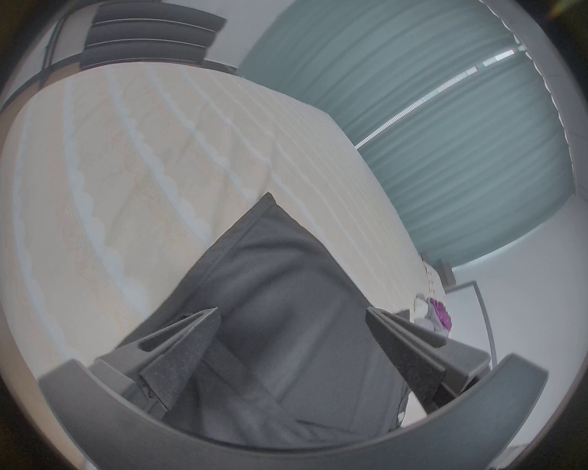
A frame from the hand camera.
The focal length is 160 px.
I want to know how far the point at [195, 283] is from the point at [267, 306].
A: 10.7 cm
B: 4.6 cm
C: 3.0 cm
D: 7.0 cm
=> D
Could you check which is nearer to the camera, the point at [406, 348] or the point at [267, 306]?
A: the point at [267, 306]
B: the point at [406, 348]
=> B
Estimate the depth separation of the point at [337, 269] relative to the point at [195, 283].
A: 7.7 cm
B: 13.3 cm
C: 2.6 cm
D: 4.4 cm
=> B
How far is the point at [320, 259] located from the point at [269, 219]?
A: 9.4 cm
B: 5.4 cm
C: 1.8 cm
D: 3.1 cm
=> A
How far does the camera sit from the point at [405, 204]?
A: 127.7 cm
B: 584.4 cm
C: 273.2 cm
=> A
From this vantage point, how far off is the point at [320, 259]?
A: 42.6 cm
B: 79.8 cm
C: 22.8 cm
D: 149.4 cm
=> C
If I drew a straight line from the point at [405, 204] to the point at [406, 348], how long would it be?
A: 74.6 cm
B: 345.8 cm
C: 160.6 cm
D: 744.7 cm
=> C
